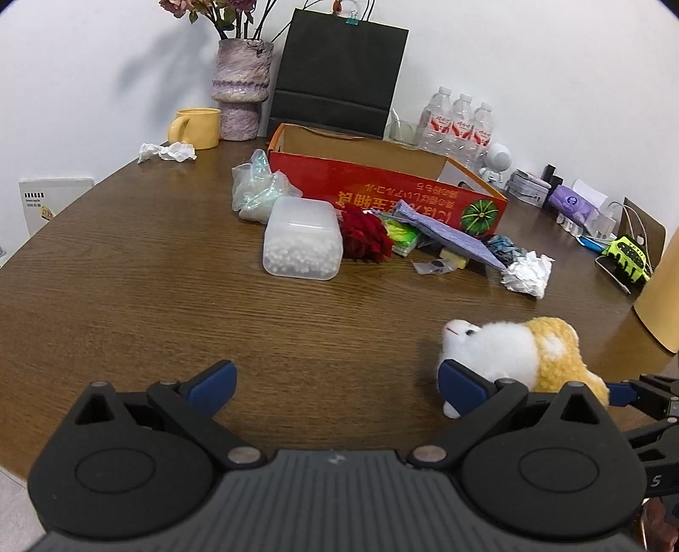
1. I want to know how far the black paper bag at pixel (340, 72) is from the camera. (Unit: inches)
22.3 in.
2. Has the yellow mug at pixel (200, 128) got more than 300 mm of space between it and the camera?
Yes
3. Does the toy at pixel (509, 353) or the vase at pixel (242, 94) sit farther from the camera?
I think the vase.
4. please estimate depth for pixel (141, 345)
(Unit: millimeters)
I'd say 180 mm.
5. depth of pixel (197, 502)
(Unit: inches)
Roughly 1.7 in.
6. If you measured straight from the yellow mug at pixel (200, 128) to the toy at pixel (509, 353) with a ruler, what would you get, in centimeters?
Looks like 61.9 cm.
